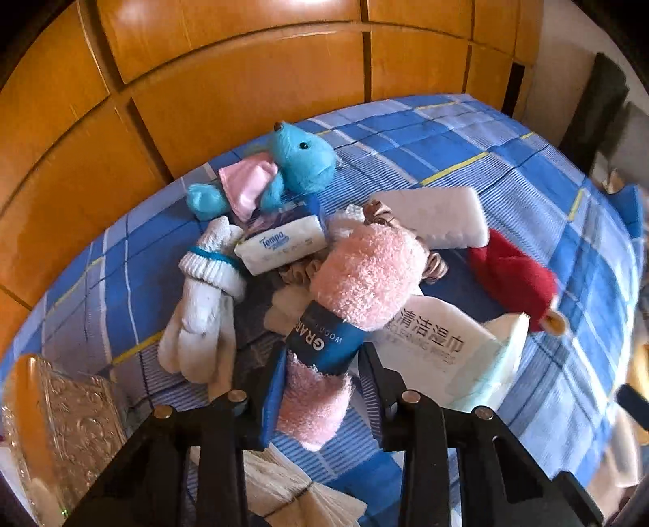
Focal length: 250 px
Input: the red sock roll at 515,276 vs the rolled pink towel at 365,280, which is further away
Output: the red sock roll
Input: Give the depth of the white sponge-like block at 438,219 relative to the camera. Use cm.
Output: 17.2 cm
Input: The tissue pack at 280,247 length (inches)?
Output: 2.2 in
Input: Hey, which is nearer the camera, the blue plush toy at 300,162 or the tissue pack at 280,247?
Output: the tissue pack
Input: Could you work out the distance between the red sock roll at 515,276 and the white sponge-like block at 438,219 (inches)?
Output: 2.9 in
